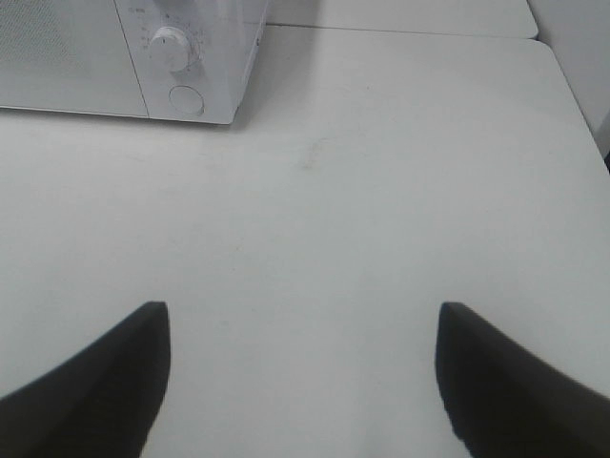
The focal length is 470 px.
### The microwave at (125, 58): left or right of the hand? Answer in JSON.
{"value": "left"}

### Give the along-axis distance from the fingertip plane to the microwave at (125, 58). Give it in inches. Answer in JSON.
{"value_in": 15.6}

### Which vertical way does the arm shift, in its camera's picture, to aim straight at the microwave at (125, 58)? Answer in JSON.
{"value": "up"}

